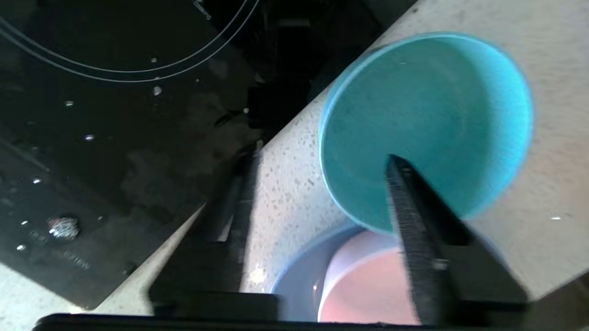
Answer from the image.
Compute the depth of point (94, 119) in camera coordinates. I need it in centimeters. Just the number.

20.1

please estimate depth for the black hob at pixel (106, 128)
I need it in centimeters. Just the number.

20.5

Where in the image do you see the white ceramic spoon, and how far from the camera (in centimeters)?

Not in view.

